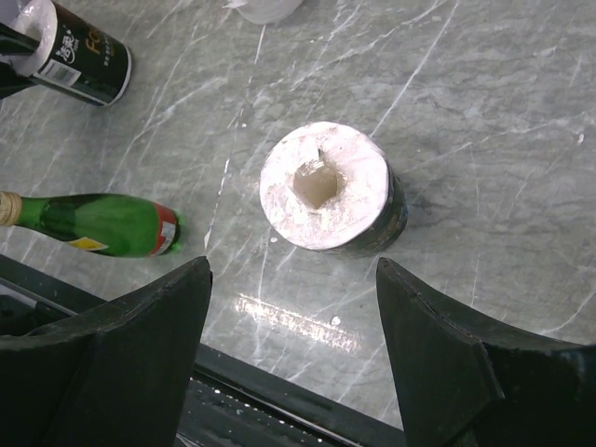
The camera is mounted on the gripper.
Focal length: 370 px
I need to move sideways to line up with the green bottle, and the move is 18.2 centimeters to the left.
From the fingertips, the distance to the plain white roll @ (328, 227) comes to 11.4 centimeters.
